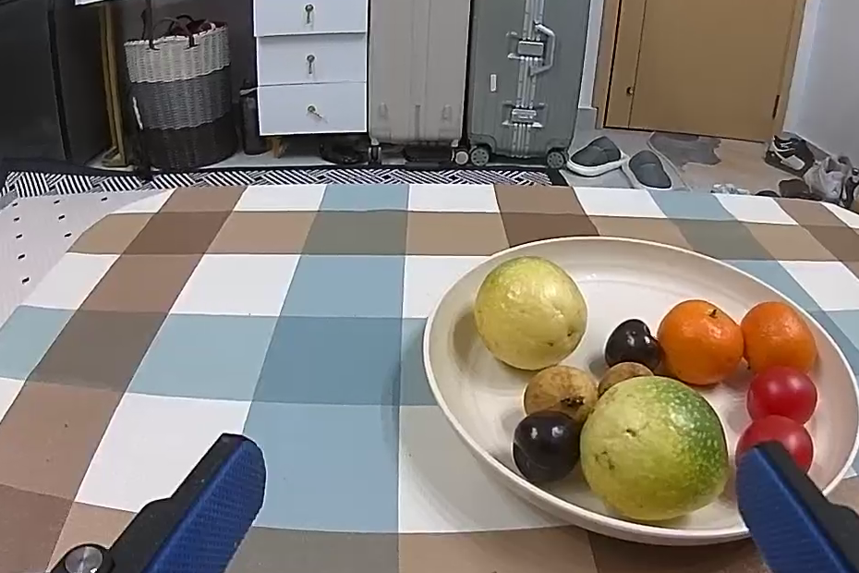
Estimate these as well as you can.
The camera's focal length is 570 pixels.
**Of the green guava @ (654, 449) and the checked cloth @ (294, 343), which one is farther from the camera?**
The more distant is the checked cloth.

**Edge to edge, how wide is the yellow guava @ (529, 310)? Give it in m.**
Somewhere near 0.053 m.

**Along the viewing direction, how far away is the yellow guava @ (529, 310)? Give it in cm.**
I'd estimate 24.6 cm.

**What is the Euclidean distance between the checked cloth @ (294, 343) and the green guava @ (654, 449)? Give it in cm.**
They're about 18.9 cm apart.

